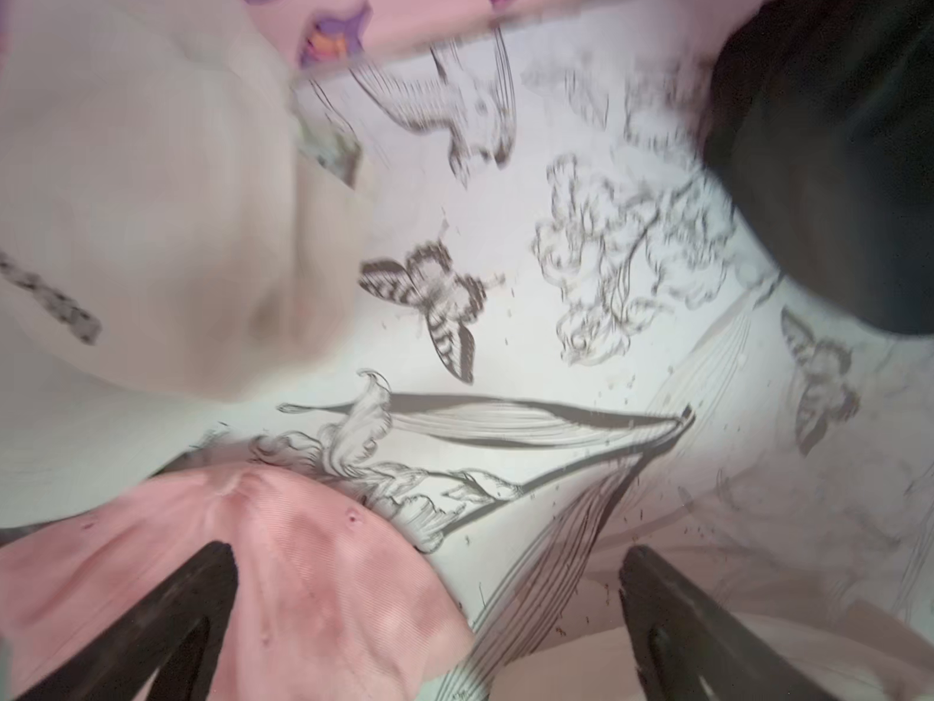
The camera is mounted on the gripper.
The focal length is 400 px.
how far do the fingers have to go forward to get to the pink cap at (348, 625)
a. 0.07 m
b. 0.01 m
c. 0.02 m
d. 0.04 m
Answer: d. 0.04 m
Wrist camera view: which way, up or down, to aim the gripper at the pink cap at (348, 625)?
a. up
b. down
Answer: b. down
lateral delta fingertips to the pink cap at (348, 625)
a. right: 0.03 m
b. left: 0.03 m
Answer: b. left: 0.03 m
